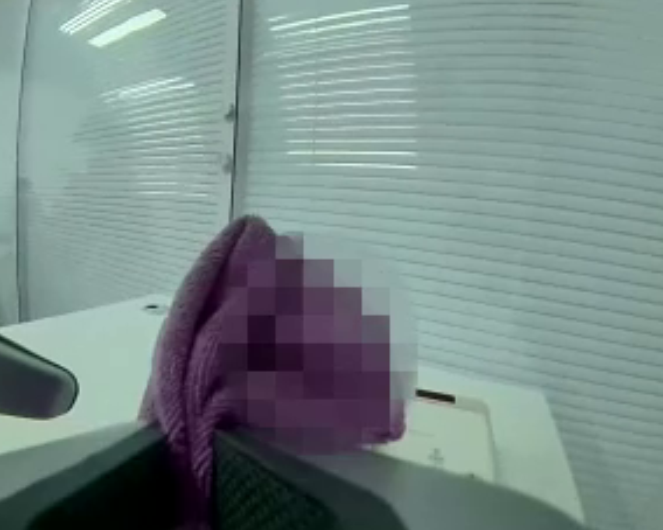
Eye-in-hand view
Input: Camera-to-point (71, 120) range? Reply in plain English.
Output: That's 0.88m.
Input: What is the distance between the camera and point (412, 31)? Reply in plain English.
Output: Roughly 0.58m.
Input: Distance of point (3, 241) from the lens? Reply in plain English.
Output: The camera is 1.15m from point (3, 241).
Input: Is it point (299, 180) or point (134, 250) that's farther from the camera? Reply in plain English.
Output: Point (134, 250), I'd say.
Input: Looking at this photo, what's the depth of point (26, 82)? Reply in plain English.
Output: 0.96m, roughly.
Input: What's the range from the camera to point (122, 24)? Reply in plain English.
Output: 0.76m, roughly.
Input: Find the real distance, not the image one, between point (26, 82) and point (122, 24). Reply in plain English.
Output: The distance is about 0.67m.
